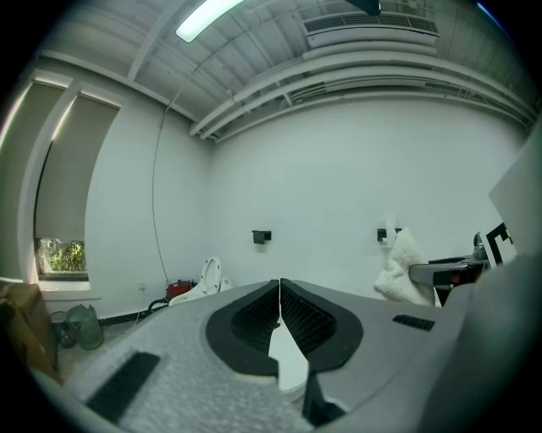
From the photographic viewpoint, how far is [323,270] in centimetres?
102.6

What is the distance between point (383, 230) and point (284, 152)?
46.50 inches

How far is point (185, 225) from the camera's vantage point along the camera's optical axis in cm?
152.6

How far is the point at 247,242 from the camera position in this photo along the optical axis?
4.628ft

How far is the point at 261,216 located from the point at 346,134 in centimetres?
119.3

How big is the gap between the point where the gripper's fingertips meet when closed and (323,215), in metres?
1.049

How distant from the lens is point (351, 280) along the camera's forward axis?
35.84 inches

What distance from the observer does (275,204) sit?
1.288 m

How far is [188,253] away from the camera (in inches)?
59.93

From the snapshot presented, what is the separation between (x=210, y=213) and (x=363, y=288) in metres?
2.013

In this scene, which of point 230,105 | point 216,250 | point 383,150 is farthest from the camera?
point 216,250

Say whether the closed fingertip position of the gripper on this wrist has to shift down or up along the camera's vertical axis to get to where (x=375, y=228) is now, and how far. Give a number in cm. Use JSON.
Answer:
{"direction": "down", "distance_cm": 4.5}

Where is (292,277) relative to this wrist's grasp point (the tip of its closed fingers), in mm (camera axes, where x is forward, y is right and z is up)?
(1035, 165, -534)

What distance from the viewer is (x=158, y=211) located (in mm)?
1234

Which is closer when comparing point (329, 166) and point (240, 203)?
point (329, 166)

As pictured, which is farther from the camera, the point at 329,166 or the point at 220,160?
the point at 220,160

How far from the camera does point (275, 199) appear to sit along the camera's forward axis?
1.293 m

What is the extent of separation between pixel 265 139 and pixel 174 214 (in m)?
1.494

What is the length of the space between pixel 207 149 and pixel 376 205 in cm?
236.4

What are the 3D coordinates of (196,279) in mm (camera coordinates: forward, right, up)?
(1565, -1115, -910)

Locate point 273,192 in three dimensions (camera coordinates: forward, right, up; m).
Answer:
(1.313, -0.014, 0.251)

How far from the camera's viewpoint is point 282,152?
1304mm

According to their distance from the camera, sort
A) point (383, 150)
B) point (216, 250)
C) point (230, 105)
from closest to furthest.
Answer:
point (383, 150), point (230, 105), point (216, 250)

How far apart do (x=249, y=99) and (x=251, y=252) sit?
5.966 ft

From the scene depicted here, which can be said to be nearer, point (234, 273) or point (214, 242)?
point (234, 273)

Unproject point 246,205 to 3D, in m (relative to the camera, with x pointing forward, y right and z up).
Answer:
(1.462, -0.331, 0.123)

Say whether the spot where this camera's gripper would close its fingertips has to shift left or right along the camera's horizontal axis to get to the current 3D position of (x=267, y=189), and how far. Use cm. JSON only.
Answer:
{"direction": "left", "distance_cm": 8.6}
